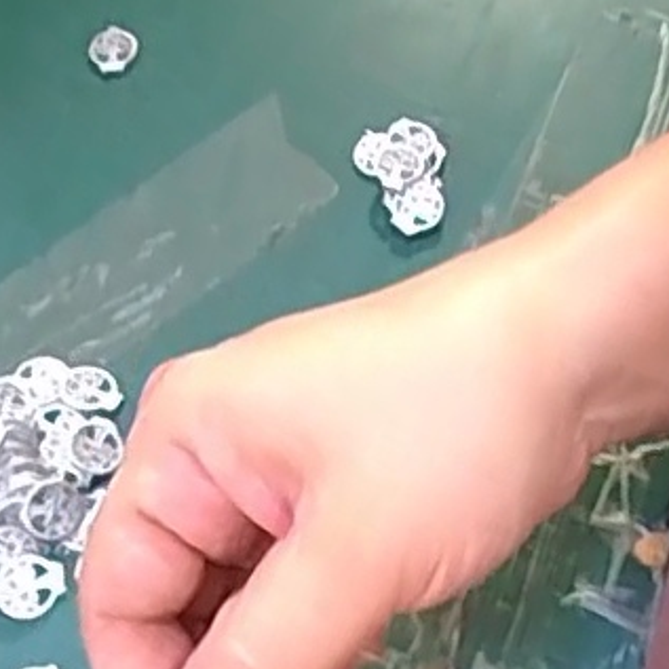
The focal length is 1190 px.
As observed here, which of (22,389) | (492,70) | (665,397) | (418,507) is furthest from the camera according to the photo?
(492,70)

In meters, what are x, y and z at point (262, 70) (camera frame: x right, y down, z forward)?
(-0.023, -0.084, 0.380)

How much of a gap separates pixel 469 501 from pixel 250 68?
0.712 ft

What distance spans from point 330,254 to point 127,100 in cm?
8.7

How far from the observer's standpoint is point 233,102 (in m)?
0.375

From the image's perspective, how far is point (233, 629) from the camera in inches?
8.07

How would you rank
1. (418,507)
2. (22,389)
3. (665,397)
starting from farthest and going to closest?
(22,389) → (665,397) → (418,507)

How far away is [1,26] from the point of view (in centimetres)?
38.9

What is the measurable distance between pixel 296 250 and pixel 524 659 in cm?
13.1

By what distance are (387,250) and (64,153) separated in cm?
10.4

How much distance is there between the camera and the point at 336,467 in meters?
0.203

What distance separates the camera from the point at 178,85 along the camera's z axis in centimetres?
37.9

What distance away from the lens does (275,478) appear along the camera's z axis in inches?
8.33

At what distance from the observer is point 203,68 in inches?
15.07

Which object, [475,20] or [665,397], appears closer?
[665,397]

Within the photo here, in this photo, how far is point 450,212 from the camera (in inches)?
13.59

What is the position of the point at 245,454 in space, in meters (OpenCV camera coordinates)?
(-0.015, 0.021, 0.211)

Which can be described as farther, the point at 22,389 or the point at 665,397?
the point at 22,389

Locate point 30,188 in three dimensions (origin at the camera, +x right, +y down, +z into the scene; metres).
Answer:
(-0.090, -0.043, 0.362)

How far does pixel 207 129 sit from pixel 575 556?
0.172 meters

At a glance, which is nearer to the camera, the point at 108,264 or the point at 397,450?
the point at 397,450

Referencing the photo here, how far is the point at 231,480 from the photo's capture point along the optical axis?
21.4 centimetres
